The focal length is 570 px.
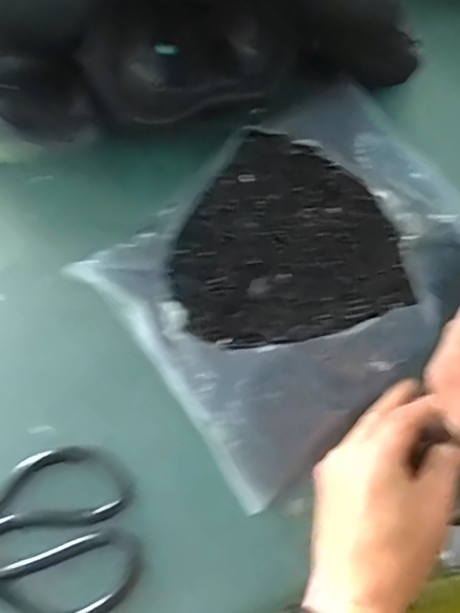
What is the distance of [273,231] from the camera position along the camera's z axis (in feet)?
1.474

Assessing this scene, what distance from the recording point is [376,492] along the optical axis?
329 mm

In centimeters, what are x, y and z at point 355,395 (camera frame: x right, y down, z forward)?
(8.7, 6.2, 39.6)

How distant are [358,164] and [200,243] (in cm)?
14.0

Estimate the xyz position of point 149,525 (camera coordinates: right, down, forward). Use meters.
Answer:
(-0.054, 0.147, 0.386)

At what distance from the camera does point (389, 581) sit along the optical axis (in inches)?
12.29

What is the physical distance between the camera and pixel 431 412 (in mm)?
339

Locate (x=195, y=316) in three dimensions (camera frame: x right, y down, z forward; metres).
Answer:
(-0.025, 0.008, 0.425)

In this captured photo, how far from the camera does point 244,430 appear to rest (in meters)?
0.400

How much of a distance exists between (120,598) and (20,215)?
0.308 metres

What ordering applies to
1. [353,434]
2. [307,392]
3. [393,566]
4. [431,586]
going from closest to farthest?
[393,566] → [353,434] → [307,392] → [431,586]

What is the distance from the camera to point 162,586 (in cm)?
37.6

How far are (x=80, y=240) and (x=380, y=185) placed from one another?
250mm

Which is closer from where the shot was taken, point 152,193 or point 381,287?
point 381,287

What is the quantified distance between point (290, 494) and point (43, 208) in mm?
306

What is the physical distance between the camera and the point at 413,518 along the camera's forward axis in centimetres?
32.6

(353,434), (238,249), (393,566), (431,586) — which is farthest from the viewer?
(431,586)

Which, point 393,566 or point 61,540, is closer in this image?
point 393,566

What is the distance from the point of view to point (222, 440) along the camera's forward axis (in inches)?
15.65

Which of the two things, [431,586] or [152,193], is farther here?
[431,586]

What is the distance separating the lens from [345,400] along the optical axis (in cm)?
39.6

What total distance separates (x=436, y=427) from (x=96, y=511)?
22.8cm

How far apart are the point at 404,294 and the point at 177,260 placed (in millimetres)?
175
